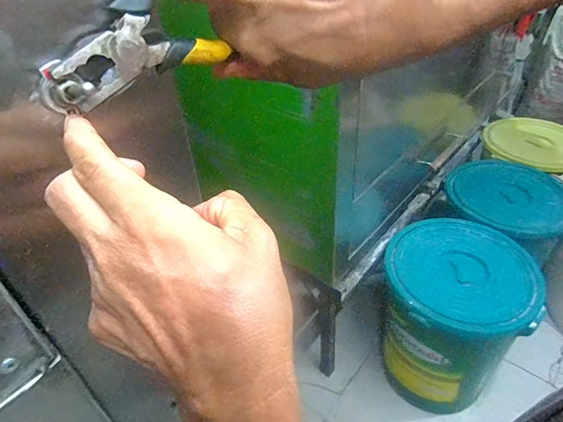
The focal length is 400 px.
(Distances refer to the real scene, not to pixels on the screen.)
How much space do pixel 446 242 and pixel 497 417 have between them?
67.4 cm

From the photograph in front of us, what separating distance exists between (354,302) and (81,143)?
5.006 feet

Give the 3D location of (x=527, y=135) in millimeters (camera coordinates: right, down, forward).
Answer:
(1116, -345, 1731)

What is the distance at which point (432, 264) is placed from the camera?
1.157 m

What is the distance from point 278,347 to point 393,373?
4.265 ft

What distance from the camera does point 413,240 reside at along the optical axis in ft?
3.964

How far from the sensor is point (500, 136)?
5.582 feet

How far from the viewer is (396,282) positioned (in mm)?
1083

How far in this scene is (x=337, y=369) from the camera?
4.797ft

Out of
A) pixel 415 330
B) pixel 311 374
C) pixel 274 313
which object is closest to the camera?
pixel 274 313

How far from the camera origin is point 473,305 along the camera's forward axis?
3.453ft

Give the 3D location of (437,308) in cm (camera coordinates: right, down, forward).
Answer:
(41.9, 26.2, 104.0)

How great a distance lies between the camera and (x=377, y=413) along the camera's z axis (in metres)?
1.364

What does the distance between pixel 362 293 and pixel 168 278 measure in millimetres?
1545

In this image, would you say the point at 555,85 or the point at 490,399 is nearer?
the point at 490,399

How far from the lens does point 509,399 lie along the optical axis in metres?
1.387

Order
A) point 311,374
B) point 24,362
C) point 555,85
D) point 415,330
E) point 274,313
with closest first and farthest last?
point 274,313, point 24,362, point 415,330, point 311,374, point 555,85

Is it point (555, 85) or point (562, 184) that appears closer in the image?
point (562, 184)

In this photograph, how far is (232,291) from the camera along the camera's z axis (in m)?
0.174

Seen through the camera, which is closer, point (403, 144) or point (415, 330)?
point (415, 330)

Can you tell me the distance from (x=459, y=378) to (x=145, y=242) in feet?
4.166

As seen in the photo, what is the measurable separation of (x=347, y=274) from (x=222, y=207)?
100.7 cm

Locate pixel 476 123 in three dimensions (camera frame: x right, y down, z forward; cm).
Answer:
(96.9, -43.4, 191.3)
